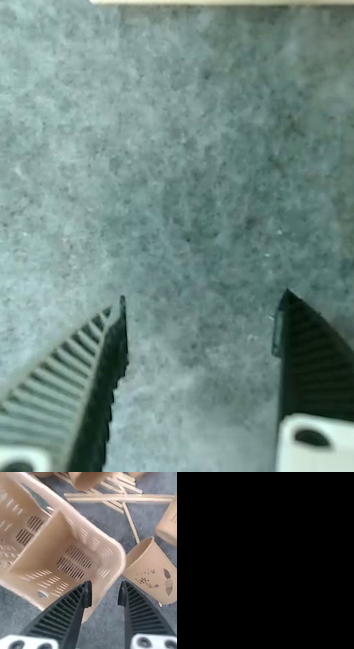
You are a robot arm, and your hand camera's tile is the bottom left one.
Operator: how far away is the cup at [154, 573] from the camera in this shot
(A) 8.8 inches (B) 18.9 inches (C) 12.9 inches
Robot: A
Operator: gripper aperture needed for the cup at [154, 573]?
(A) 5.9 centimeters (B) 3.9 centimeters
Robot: A
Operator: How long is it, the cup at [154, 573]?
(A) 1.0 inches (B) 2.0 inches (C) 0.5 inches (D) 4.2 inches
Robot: D
